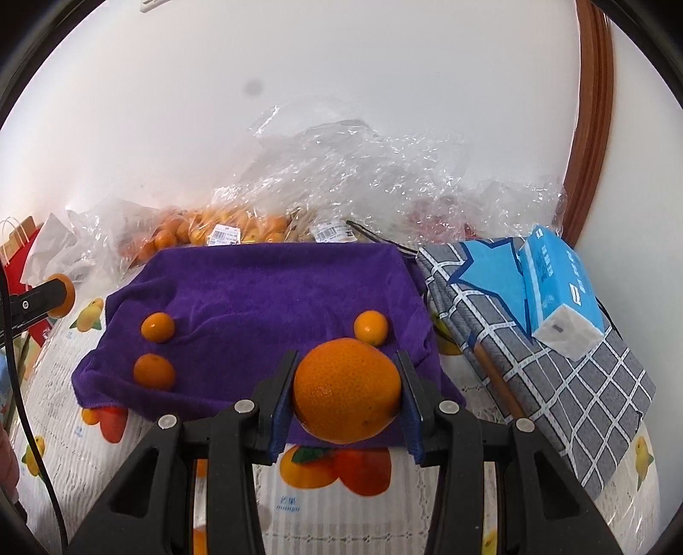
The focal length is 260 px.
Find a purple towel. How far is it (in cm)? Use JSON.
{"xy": [240, 305], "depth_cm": 27.6}
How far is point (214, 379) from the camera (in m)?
0.209
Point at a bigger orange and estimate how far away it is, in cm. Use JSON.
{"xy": [347, 386], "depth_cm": 8.6}
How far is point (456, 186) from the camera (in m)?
0.368
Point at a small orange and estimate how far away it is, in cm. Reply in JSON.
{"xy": [371, 326], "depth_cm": 23.1}
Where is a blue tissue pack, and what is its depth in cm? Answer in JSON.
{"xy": [565, 316], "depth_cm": 18.5}
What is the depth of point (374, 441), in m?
0.169
